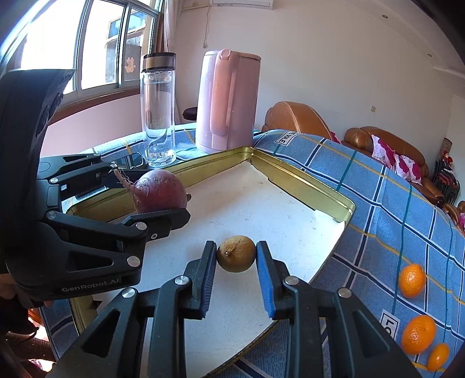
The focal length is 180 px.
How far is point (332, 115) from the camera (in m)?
2.03
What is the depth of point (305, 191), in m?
0.24
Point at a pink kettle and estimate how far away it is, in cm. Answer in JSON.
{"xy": [228, 92], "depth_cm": 25.3}
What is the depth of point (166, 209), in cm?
13.1
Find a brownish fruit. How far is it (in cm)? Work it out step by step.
Location: (236, 253)
Endpoints: (236, 235), (236, 272)
Span in the image = 272 - 235 = 37 px
Physical span ≈ 2.4 cm
Distance from the camera = focal length · physical span / span in the image = 180 · 2.4 / 37 = 11.7 cm
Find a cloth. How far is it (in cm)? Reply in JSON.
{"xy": [370, 263], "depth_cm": 16.9}
